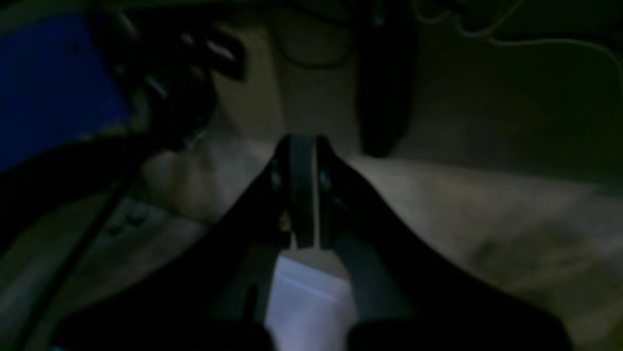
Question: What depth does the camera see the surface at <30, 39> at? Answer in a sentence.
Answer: The distance from the camera to the surface at <30, 39> is 9.8 cm.

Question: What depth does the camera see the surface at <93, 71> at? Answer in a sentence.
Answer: The distance from the camera to the surface at <93, 71> is 11.6 cm.

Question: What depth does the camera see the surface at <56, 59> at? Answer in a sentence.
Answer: The distance from the camera to the surface at <56, 59> is 10.5 cm.

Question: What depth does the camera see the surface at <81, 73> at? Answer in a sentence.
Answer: The distance from the camera to the surface at <81, 73> is 11.3 cm.

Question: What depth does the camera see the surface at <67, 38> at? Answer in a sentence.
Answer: The distance from the camera to the surface at <67, 38> is 10.7 cm.

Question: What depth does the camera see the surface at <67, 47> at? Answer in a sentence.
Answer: The distance from the camera to the surface at <67, 47> is 10.7 cm.

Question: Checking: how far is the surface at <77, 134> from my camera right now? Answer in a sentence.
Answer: In this image, the depth of the surface at <77, 134> is roughly 11.6 cm.

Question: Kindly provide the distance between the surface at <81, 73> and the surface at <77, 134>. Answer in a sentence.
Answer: The Euclidean distance from the surface at <81, 73> to the surface at <77, 134> measures 2.6 cm.

